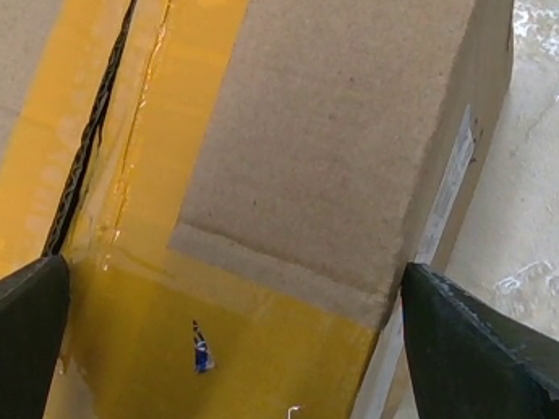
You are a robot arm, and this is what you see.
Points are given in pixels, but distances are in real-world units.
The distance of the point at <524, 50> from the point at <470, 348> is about 22.7 cm.
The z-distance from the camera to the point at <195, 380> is 12.9 cm.
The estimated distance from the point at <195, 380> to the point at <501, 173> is 20.5 cm.
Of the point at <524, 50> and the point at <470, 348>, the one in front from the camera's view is the point at <470, 348>.
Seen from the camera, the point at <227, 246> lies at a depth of 12.9 cm.
